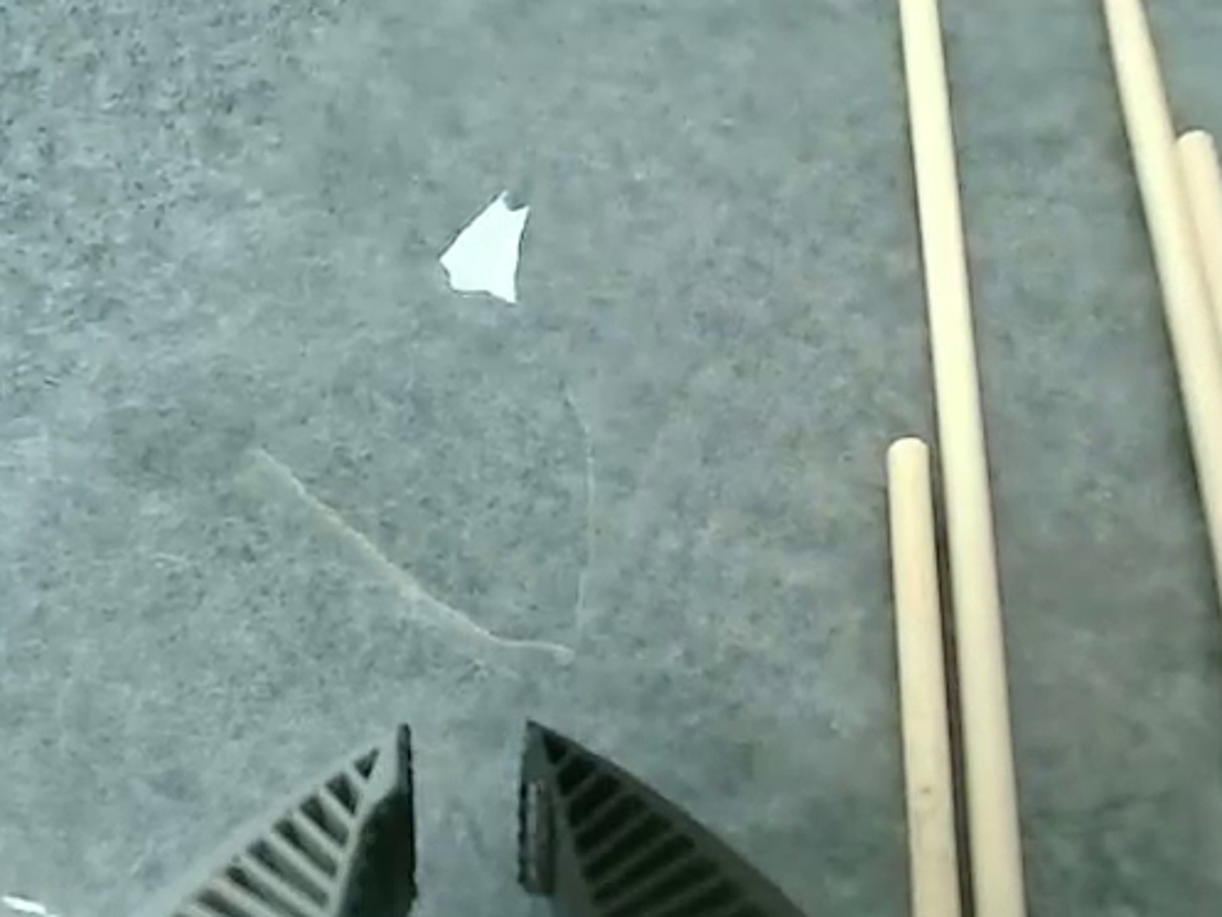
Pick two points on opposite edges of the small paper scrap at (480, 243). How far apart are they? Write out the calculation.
Real span ~ 1.1 cm
Edges: (453, 240), (519, 249)
Span in pixels = sqrt((519 - 453)**2 + (249 - 240)**2) = 67 px
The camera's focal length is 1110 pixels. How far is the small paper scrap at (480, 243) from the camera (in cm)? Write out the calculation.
Depth = focal length * real span / span in pixels = 1110 * 1.1 / 67 = 18.2 cm
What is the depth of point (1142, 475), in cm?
16.4
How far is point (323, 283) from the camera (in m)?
0.178
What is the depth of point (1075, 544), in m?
0.162
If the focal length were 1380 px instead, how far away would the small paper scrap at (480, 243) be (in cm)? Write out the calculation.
Depth = focal length * real span / span in pixels = 1380 * 1.1 / 67 = 22.7 cm
